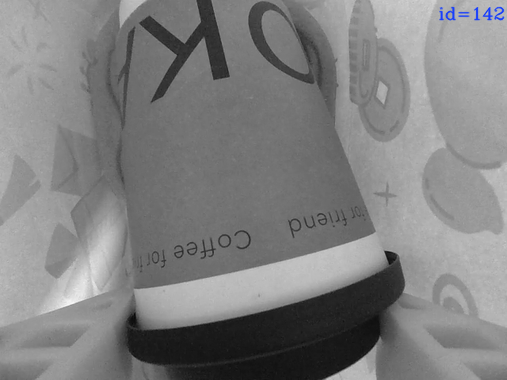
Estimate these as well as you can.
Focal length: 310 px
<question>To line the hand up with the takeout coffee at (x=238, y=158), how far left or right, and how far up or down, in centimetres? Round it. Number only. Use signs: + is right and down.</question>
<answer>+0, -5</answer>
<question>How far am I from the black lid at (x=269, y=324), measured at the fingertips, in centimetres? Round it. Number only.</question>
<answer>3</answer>
